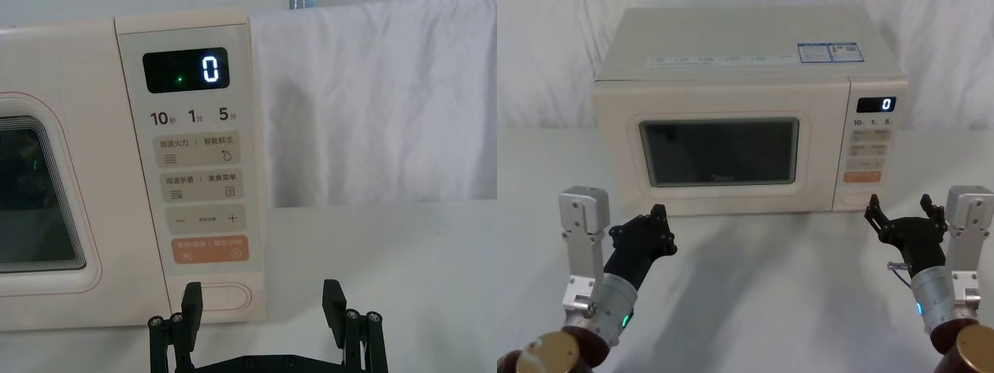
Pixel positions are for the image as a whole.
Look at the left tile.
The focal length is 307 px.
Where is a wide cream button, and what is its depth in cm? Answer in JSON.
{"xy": [225, 297], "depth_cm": 25.3}
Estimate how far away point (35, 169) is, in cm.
21.9
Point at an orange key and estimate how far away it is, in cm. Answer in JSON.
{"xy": [209, 249], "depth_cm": 23.6}
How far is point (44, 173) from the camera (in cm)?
22.0
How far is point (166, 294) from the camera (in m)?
0.25
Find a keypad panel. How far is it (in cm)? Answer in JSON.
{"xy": [198, 195], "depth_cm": 21.9}
